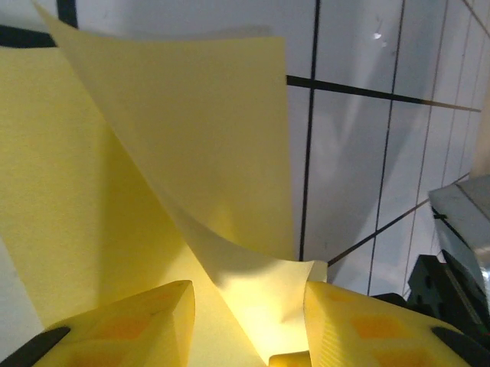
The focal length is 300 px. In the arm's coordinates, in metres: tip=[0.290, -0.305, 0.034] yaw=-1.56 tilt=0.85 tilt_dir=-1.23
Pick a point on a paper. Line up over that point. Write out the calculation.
Paper: pixel (192, 138)
Going straight down, the gripper lands at: (215, 278)
Error right in the picture ≈ -0.002 m
Error up in the picture ≈ 0.047 m
Picture right, in the arm's axes = (cos(yaw), sin(yaw)) = (cos(-1.56), sin(-1.56)) = (0.011, -1.000)
Picture up, in the arm's axes = (-sin(yaw), cos(yaw)) = (1.000, 0.011)
Move = error right * picture right + error up * picture up = -0.002 * (0.011, -1.000) + 0.047 * (1.000, 0.011) = (0.047, 0.003) m
Goal = tip + move = (0.290, -0.305) + (0.047, 0.003) = (0.337, -0.302) m
Length of the move = sqrt(0.047^2 + 0.003^2) = 0.047 m
Lined up before moving (within 0.02 m)? 0.047 >= 0.02, so no
